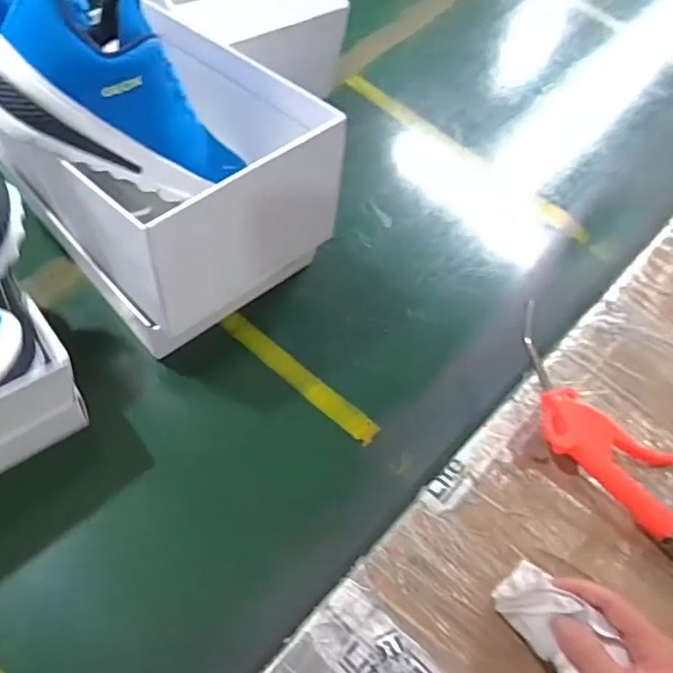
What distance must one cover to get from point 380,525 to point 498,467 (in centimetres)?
10.9

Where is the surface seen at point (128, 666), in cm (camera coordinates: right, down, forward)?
(-16.2, 25.9, 40.2)

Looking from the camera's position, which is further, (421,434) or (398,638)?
(421,434)

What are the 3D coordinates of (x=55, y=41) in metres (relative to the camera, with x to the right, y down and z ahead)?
(-0.196, -0.200, 0.409)

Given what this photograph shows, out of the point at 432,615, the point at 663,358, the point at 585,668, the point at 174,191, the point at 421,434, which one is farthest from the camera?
the point at 663,358

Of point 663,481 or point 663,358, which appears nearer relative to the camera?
point 663,481

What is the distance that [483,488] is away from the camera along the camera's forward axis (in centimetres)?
48.4

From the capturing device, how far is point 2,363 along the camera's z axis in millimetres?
369

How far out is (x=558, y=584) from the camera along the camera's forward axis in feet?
1.361

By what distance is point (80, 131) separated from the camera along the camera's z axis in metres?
0.433

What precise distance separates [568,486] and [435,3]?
2.318 feet

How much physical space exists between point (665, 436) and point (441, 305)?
223 mm

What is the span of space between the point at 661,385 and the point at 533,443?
14.0cm

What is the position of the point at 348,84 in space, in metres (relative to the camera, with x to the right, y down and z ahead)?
(0.003, -0.287, 0.761)

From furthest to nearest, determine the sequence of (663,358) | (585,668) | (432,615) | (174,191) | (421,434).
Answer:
1. (663,358)
2. (421,434)
3. (174,191)
4. (432,615)
5. (585,668)

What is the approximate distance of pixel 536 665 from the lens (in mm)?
422

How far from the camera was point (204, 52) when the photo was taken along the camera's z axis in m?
0.562

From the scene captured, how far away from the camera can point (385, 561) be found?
43.3cm

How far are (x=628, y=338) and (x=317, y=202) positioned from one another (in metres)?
0.318

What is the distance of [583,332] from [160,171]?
408 mm

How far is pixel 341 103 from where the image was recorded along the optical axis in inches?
30.10

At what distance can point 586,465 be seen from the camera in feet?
1.647
